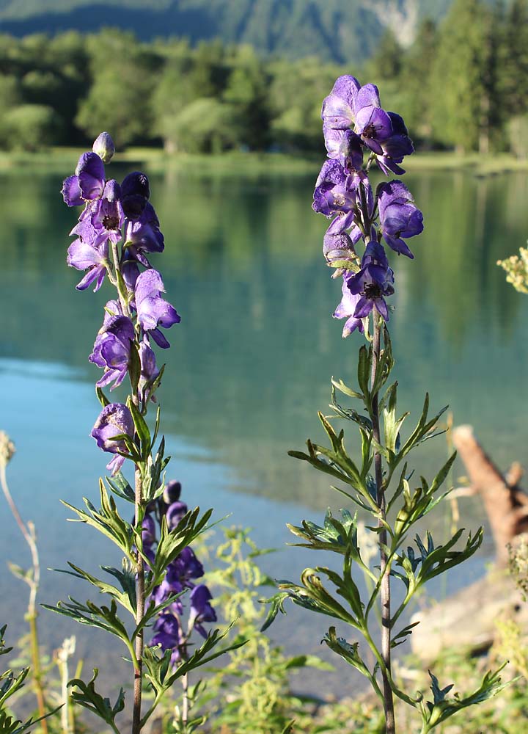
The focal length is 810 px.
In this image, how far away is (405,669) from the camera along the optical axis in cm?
300

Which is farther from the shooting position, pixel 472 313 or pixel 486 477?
pixel 472 313

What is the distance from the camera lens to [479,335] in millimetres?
11500

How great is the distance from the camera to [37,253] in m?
18.3

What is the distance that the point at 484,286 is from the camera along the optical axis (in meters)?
15.5

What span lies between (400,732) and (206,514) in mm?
2033

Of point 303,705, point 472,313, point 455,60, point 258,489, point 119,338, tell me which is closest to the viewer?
point 119,338

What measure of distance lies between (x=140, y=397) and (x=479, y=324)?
11.4 m

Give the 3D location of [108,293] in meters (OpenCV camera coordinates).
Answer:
(-2.54, -1.19, 13.23)

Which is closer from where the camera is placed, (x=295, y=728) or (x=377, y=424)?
(x=377, y=424)

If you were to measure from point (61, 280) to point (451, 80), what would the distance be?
6359cm

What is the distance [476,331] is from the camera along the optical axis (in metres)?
11.8

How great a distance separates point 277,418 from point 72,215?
20.7 metres

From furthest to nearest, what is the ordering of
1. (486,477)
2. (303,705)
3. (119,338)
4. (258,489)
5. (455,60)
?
(455,60), (258,489), (486,477), (303,705), (119,338)

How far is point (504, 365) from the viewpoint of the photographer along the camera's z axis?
973cm

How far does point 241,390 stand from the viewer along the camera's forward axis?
28.2 ft

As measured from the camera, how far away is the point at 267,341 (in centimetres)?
1085

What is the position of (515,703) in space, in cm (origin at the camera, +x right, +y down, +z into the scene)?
(81, 108, 261)

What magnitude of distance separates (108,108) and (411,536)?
79.2m

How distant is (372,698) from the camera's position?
3.42 metres

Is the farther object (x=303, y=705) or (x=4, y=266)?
(x=4, y=266)

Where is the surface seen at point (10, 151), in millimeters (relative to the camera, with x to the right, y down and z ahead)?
(-21444, -18217, 68750)

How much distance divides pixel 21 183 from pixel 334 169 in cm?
4247
